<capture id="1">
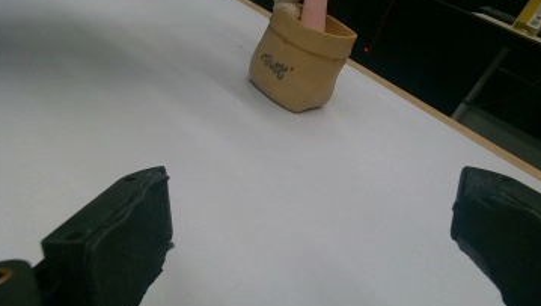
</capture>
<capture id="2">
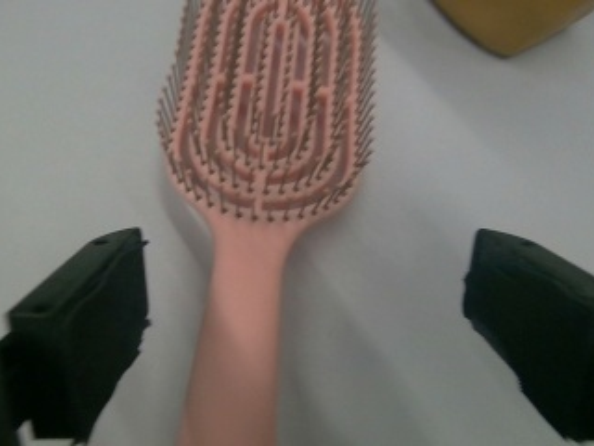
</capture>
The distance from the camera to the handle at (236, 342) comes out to 0.110 m.
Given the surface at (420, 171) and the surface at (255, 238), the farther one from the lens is the surface at (420, 171).
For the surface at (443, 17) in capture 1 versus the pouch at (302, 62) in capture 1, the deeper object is the surface at (443, 17) in capture 1.
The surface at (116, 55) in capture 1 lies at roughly 0.297 m from the camera.
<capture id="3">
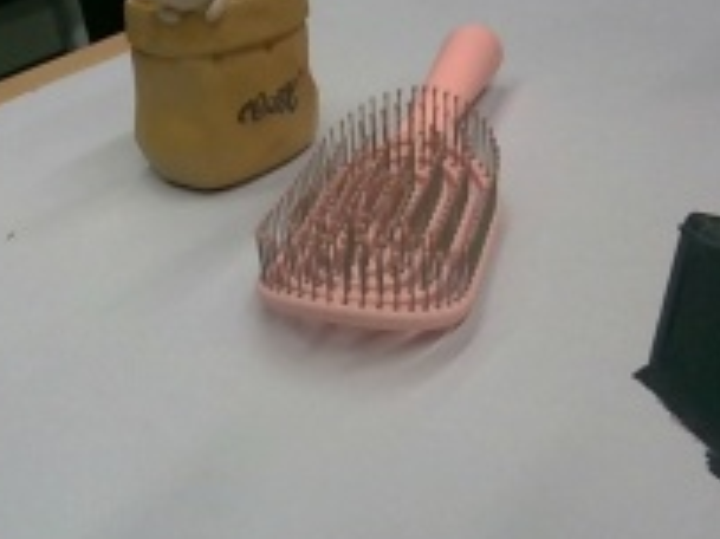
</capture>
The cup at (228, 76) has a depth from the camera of 0.304 m.
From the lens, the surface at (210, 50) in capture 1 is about 0.367 m away.
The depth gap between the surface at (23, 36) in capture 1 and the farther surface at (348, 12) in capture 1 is 1.518 m.
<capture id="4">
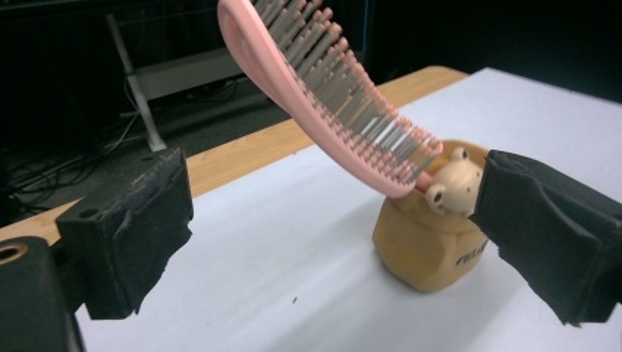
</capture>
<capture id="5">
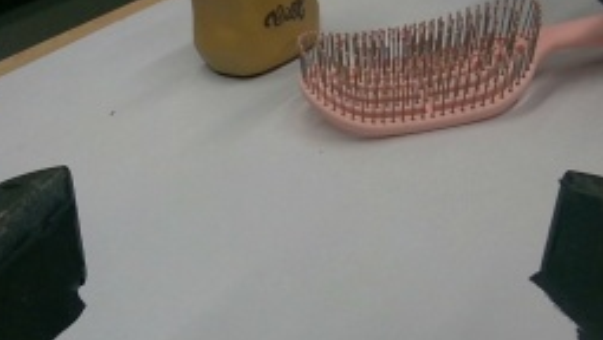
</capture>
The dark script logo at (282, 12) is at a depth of 0.317 m.
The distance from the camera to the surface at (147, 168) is 0.263 m.
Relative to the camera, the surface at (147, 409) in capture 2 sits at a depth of 0.121 m.
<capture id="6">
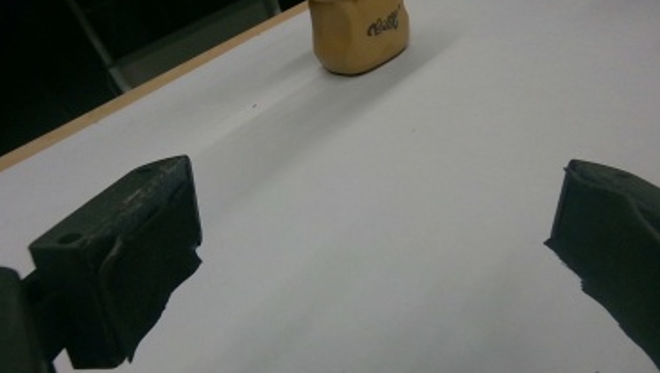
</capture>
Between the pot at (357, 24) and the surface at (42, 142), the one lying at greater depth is the surface at (42, 142).
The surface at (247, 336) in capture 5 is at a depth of 0.171 m.
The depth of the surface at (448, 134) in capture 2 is 0.170 m.
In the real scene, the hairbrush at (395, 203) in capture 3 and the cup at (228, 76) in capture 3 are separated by 0.092 m, point to point.
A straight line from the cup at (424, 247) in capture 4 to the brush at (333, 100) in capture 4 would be 0.127 m long.
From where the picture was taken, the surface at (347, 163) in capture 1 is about 0.264 m away.
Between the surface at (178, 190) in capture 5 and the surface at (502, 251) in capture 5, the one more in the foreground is the surface at (502, 251) in capture 5.
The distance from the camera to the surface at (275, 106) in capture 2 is 0.138 m.
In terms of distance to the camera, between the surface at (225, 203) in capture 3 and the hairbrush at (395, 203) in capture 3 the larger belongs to the surface at (225, 203) in capture 3.
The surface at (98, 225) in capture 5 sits 0.231 m from the camera.
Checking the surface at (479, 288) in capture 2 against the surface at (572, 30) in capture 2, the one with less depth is the surface at (479, 288) in capture 2.
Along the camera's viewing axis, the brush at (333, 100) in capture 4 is 0.110 m out.
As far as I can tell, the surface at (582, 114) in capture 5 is 0.254 m from the camera.
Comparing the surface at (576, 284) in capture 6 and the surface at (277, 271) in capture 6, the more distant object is the surface at (277, 271) in capture 6.
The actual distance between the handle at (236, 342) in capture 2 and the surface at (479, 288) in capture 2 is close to 0.062 m.
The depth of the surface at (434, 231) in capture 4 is 0.186 m.
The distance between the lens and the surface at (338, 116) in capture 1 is 0.328 m.
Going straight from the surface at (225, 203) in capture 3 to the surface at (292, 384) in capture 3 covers 0.116 m.
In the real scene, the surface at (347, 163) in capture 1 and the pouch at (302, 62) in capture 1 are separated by 0.093 m, point to point.
